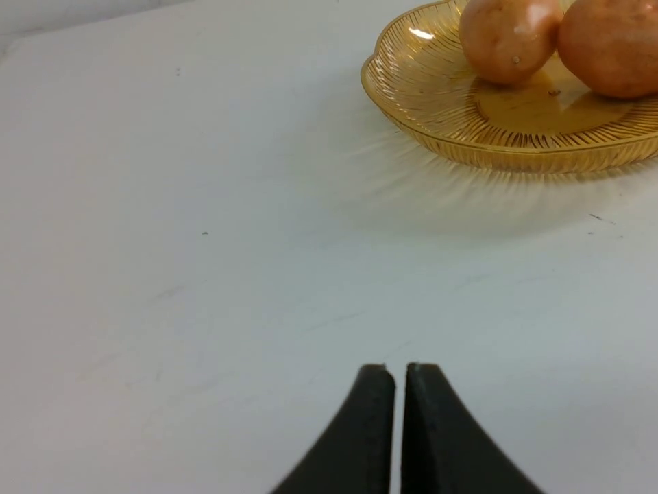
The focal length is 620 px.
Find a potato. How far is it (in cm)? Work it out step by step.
Location: (508, 28)
Opposite edges: (461, 42), (555, 42)
Size in pixels = 555 - 461 = 94 px
True size ≈ 6.1 cm
Distance from the camera = focal length × true size / size in pixels = 620 × 6.1 / 94 = 40.2 cm
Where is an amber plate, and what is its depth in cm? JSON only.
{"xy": [542, 127], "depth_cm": 39.9}
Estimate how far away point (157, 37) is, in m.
0.637
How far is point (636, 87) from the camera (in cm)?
37.9
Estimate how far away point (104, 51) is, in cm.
63.2
